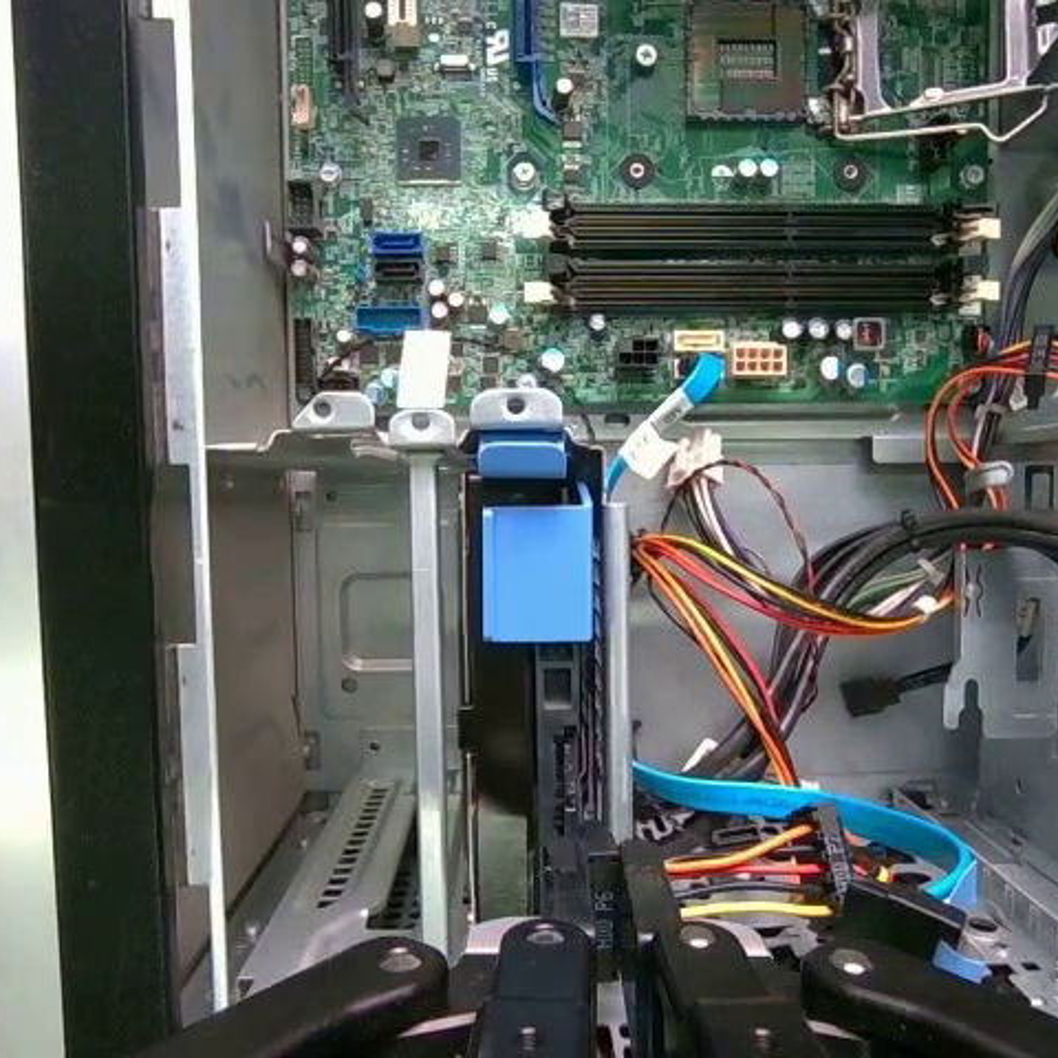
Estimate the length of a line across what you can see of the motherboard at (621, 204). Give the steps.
Real span: about 23.8 cm
Edges: (287, 204), (986, 204)
Span in the image = 986 - 287 = 699 px
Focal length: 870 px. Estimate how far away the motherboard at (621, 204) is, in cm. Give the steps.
Distance = focal length * real span / span in the image = 870 * 23.8 / 699 = 29.6 cm
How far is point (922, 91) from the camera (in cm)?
30.3
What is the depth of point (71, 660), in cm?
14.8
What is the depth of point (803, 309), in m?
0.301
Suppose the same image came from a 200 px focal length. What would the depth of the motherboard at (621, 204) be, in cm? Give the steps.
Distance = focal length * real span / span in the image = 200 * 23.8 / 699 = 6.8 cm
